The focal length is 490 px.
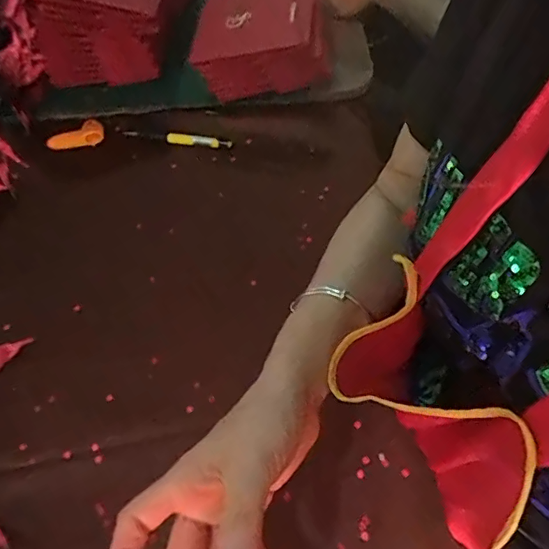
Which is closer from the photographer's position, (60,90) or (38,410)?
(38,410)

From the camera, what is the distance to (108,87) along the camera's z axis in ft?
2.11

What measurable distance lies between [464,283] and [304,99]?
0.41 m

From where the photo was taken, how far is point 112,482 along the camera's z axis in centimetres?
36.7

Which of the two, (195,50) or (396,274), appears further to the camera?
(195,50)

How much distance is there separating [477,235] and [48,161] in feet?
1.63

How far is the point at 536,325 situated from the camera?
20.1 centimetres

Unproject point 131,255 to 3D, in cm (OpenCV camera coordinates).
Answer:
(-16.0, -2.1, 55.1)

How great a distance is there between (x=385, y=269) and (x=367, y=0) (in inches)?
18.82

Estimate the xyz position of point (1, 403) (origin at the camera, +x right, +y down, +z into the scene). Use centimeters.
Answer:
(-22.3, 10.6, 40.1)

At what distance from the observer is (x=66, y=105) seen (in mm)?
620

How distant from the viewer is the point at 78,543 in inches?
13.67

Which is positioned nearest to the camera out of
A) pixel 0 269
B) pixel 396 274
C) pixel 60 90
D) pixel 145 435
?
pixel 396 274

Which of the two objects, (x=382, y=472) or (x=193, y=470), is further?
(x=382, y=472)

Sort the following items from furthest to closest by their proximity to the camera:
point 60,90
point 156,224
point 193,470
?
1. point 60,90
2. point 156,224
3. point 193,470

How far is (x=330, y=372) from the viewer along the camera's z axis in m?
0.30

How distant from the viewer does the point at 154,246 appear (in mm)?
561

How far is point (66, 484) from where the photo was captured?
1.209 feet

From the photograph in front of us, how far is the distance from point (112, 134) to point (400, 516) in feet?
1.62

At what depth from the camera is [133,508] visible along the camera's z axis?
9.71 inches

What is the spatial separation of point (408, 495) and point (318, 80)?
45.6 cm

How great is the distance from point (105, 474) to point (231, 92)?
417 millimetres

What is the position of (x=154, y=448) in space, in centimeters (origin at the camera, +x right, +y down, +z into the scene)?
(-9.4, 13.6, 38.3)
